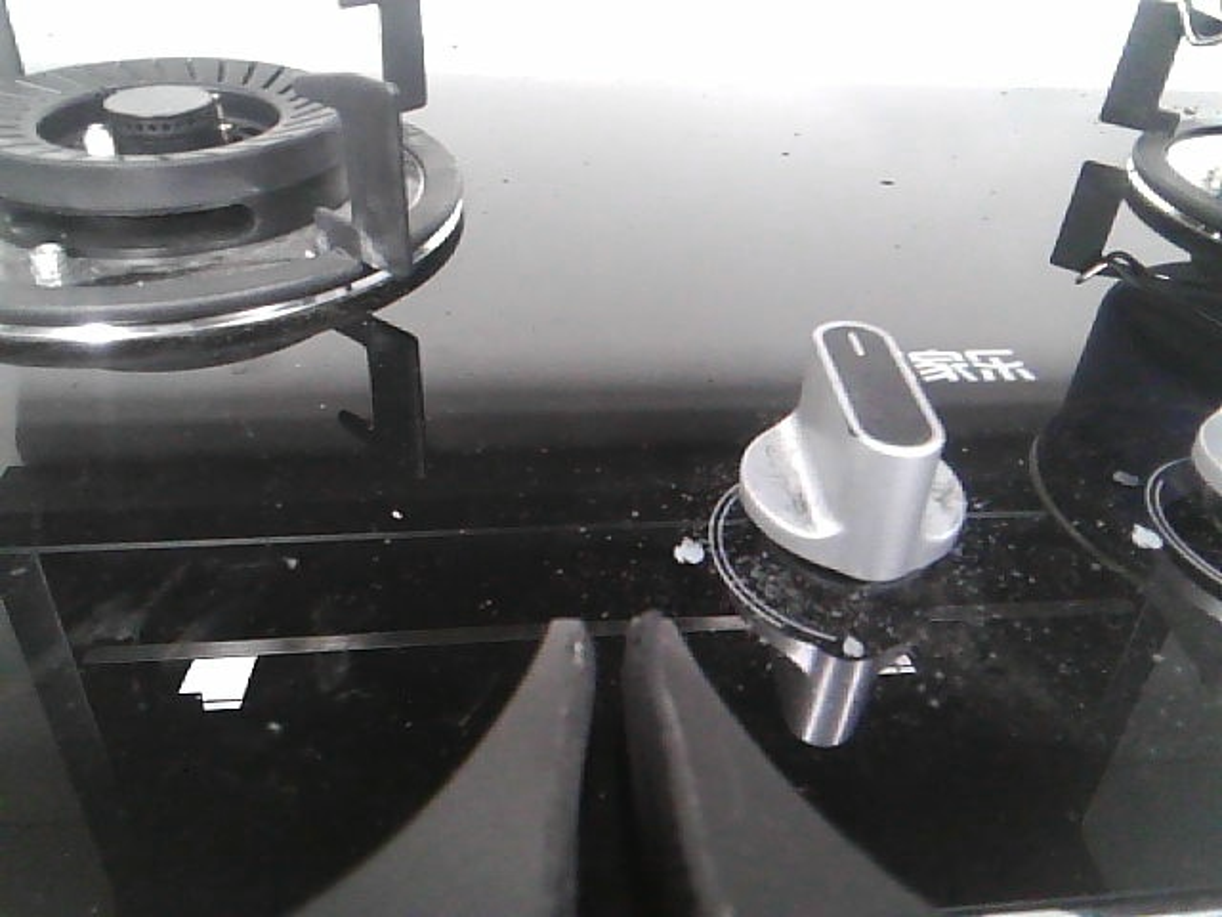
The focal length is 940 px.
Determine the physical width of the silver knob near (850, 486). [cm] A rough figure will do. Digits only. 4
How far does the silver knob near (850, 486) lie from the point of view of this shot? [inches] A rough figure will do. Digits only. 6
